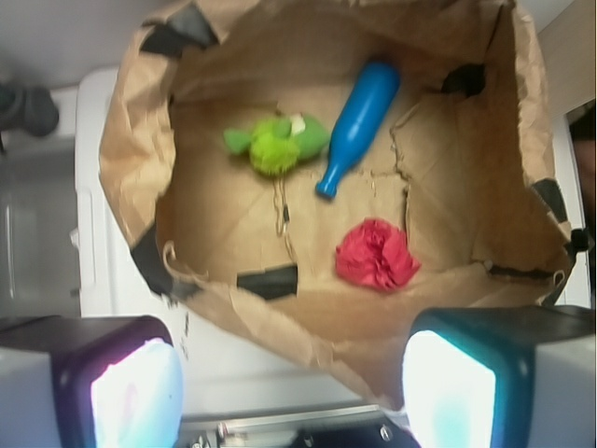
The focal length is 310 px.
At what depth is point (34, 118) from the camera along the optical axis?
245 millimetres

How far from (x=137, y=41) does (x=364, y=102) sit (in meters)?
0.166

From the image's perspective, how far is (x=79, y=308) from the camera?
0.830 ft

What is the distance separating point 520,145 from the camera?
144 millimetres

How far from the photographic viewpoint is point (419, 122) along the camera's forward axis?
0.865 ft

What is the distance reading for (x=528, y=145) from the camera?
143mm

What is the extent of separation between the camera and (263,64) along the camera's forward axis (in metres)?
0.249

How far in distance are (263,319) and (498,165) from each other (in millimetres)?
219

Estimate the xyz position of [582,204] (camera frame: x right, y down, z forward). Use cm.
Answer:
(28.9, -2.3, 26.9)

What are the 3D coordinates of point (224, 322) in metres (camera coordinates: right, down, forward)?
(-0.027, 0.042, 0.138)

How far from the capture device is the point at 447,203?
0.843 ft

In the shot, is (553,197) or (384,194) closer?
(553,197)

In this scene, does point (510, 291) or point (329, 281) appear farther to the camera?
point (329, 281)

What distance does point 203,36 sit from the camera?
161 millimetres

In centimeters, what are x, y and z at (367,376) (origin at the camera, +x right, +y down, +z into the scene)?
(3.4, 6.1, 12.4)

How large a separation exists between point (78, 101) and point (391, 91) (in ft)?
0.895

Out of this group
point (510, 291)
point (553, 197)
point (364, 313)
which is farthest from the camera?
point (364, 313)

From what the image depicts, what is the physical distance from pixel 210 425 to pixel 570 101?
1.321ft

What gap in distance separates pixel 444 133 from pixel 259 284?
20.4 cm

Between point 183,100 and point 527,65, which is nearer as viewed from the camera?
point 527,65

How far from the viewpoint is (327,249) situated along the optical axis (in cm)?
25.5

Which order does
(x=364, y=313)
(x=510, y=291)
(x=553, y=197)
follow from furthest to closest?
(x=364, y=313)
(x=510, y=291)
(x=553, y=197)

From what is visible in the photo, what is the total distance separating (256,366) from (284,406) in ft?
0.133
